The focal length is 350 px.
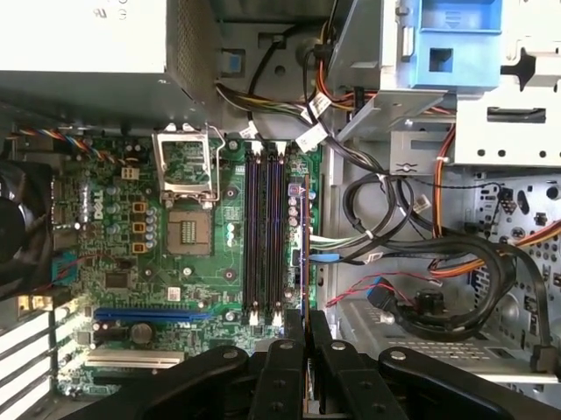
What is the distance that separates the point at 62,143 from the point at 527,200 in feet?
1.246

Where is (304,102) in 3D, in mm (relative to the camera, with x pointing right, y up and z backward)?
(21, 98, -305)

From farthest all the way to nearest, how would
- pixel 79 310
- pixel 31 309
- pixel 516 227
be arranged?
pixel 79 310 > pixel 31 309 > pixel 516 227

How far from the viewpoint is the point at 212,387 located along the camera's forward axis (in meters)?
0.097

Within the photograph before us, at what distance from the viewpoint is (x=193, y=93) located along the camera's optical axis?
221 millimetres

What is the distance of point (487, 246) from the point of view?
230 mm

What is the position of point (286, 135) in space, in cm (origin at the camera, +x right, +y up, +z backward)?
(0.5, 7.3, -32.2)

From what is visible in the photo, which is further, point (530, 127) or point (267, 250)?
point (267, 250)

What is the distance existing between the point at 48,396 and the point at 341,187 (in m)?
0.337

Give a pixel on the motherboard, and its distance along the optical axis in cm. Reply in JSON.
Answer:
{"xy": [123, 263], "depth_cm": 31.2}

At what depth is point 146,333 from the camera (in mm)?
318

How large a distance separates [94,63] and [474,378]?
203 millimetres

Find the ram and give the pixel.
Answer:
(305, 255)

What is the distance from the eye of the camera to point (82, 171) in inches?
12.34

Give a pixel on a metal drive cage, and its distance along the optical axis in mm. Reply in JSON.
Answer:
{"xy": [364, 48], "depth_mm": 225}

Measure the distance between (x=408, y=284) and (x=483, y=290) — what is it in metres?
0.065

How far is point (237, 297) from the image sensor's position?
32.1 centimetres

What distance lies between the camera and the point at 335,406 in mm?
97

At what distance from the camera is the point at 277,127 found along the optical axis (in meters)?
0.321

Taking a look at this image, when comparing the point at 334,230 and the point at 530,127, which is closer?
the point at 530,127
